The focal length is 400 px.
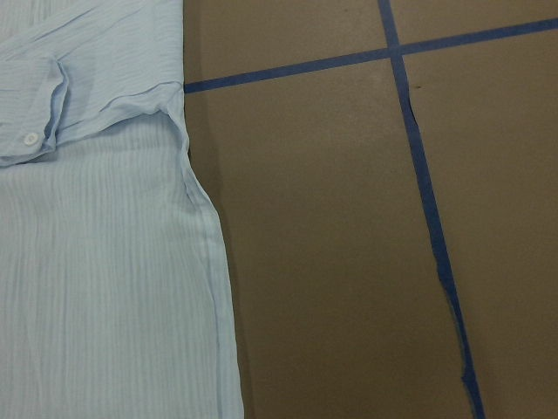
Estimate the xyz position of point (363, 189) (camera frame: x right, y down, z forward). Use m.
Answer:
(0.063, -0.014, 0.307)

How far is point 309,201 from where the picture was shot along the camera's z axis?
0.310 metres

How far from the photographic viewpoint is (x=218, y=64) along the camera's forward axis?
14.23 inches

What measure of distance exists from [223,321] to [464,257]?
17.6cm

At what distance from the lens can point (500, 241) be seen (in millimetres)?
282

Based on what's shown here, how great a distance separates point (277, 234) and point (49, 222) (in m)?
0.190

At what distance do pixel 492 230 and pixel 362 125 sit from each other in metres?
0.123

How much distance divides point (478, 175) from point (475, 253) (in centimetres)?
5.9

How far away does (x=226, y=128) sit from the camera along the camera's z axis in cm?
34.0

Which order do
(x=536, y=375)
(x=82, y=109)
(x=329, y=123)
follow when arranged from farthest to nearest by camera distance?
1. (x=82, y=109)
2. (x=329, y=123)
3. (x=536, y=375)

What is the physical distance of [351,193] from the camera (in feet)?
1.007

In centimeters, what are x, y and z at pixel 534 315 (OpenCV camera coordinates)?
(16.8, 7.1, 26.5)

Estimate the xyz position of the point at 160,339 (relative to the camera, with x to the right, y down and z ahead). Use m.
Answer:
(-0.086, 0.095, 0.292)

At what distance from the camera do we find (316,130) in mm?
327

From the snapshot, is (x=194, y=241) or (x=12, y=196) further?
(x=12, y=196)

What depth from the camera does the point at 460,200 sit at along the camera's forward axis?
29.4cm

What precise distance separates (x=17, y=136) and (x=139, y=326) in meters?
0.208

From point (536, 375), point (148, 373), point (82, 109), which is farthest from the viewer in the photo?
point (82, 109)

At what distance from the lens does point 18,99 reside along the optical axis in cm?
37.5

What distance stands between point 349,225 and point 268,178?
0.074 meters

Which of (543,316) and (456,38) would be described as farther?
(456,38)

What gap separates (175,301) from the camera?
11.76 inches

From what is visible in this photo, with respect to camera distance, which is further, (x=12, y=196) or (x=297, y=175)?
(x=12, y=196)
